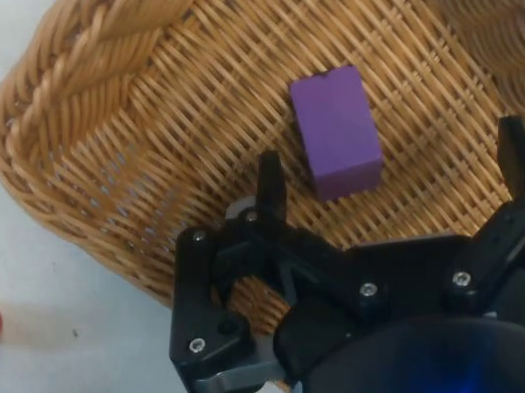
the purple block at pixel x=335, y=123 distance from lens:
25 centimetres
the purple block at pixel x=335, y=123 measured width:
3 centimetres
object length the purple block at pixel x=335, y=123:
5 centimetres
